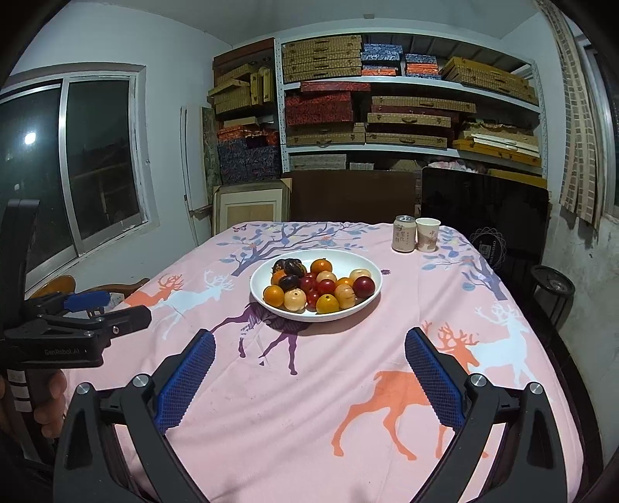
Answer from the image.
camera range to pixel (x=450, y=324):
35 centimeters
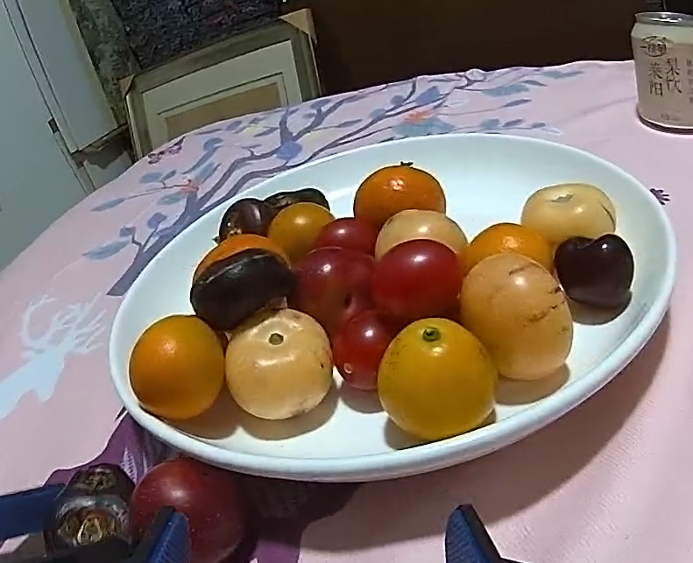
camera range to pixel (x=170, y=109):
149 centimeters
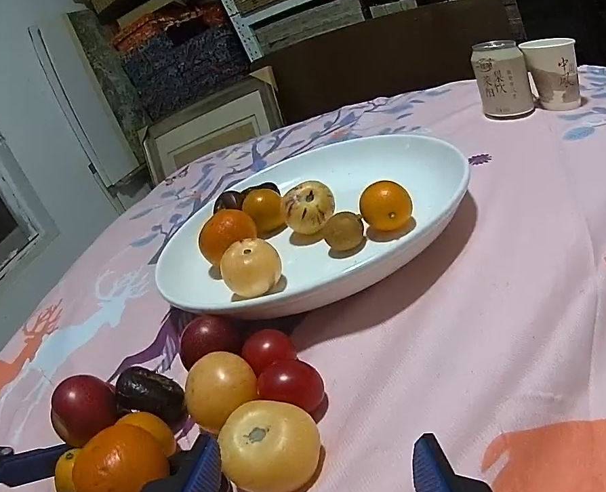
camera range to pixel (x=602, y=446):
11 centimeters
